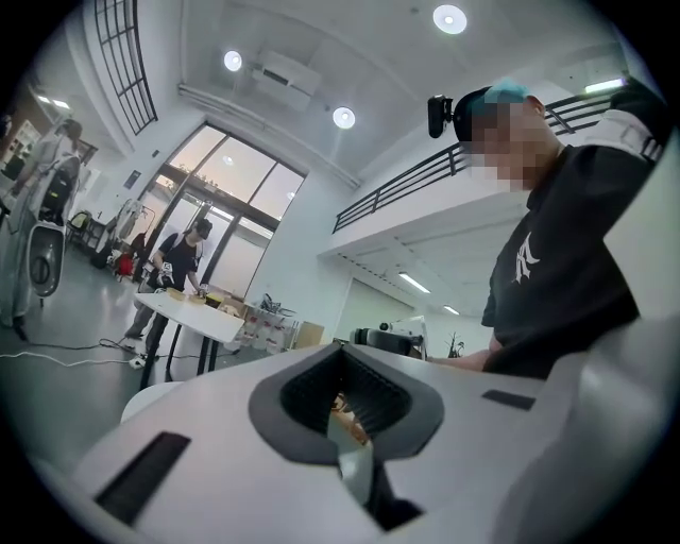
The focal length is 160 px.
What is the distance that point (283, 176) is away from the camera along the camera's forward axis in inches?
152.20

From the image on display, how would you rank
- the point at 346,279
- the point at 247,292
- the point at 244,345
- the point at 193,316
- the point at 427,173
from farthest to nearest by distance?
the point at 346,279 > the point at 247,292 > the point at 244,345 > the point at 427,173 > the point at 193,316

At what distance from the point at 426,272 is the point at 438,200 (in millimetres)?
2063

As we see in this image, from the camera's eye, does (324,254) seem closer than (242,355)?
No

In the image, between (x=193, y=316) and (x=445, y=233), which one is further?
(x=445, y=233)

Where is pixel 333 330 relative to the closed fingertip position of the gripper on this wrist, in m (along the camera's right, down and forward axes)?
(-0.173, 1.567, 3.984)

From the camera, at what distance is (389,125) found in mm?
2714

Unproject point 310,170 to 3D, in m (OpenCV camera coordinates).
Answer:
(-0.785, -2.743, 3.971)

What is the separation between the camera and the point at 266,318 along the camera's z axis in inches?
111.49

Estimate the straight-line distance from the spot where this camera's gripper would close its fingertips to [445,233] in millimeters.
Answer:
2504

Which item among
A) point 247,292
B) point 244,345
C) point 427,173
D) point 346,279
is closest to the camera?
point 427,173

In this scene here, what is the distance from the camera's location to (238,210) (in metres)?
3.250

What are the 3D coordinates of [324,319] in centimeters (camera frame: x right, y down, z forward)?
(-37.7, 126.5, 399.4)

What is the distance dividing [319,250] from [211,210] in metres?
2.744

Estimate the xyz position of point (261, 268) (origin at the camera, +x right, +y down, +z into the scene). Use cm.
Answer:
(-170.7, -3.8, 333.8)

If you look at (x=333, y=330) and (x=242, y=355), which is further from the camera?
(x=333, y=330)

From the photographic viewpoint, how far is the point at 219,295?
2.939m

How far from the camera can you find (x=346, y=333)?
436.7 cm

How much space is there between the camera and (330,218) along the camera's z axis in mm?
4290

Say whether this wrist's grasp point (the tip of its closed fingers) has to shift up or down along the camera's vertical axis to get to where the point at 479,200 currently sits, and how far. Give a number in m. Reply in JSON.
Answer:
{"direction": "up", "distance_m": 0.671}

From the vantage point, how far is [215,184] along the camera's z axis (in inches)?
115.06

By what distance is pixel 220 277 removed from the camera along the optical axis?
3.040 m

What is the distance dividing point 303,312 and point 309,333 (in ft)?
1.712

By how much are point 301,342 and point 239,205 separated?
11.567 ft

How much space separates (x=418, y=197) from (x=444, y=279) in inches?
96.45

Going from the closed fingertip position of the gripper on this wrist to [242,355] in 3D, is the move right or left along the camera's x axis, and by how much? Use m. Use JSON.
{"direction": "left", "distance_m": 1.486}

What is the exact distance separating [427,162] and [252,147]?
14.011ft
